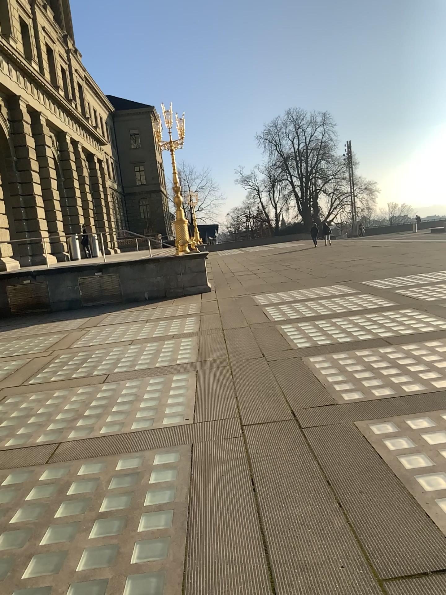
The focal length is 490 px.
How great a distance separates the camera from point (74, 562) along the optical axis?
8.09 feet

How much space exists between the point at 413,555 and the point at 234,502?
100cm

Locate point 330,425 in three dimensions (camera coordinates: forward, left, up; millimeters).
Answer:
(3727, -814, -1014)

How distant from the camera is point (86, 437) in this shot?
158 inches

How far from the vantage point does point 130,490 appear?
3.12 m

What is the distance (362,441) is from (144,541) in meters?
1.62

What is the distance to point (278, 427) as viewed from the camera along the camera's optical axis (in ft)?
12.5

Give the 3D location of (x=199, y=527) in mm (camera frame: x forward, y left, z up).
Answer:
(2631, 118, -1260)

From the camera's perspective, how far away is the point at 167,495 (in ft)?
9.92

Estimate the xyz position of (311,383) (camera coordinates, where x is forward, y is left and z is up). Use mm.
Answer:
(4711, -852, -882)

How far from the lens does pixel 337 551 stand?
232cm

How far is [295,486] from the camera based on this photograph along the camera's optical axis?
294 cm

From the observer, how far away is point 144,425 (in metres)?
4.20

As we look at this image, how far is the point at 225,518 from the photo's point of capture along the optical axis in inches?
106

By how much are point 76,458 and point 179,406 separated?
114 centimetres
